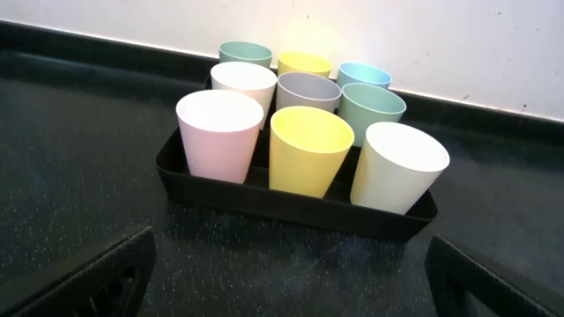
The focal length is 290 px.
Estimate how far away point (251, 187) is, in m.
0.250
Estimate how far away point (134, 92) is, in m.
0.436
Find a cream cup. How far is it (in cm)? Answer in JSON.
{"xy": [397, 165], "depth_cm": 23.1}
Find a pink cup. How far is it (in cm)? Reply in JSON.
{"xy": [218, 132], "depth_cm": 23.1}
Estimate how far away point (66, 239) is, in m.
0.229
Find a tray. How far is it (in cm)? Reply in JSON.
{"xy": [291, 207], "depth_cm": 26.4}
